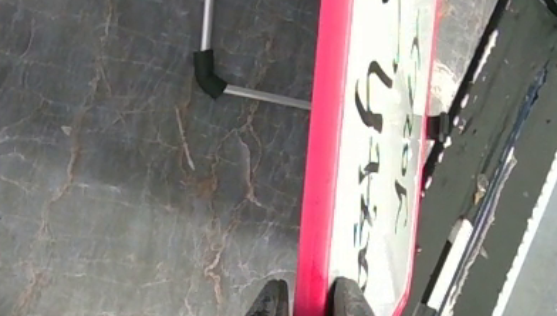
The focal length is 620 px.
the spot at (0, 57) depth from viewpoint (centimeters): 28.6
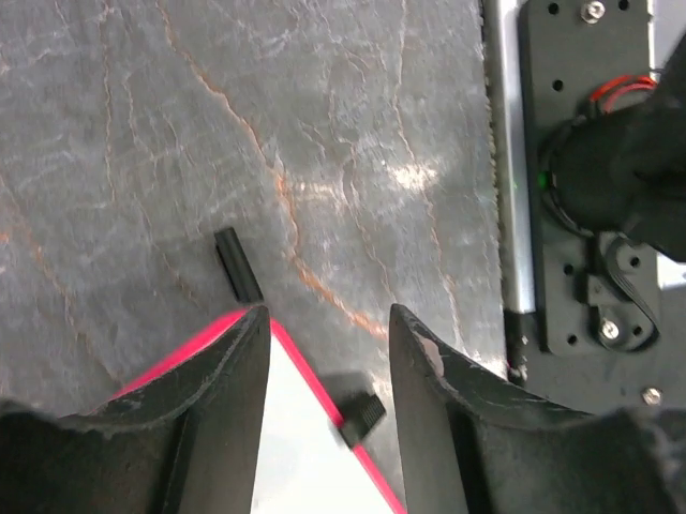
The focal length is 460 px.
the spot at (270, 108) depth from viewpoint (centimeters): 24.2
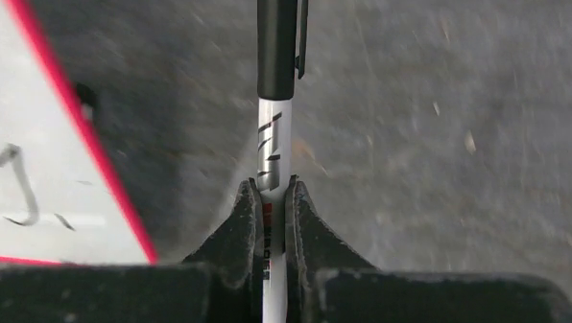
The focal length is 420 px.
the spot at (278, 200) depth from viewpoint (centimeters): 12.3
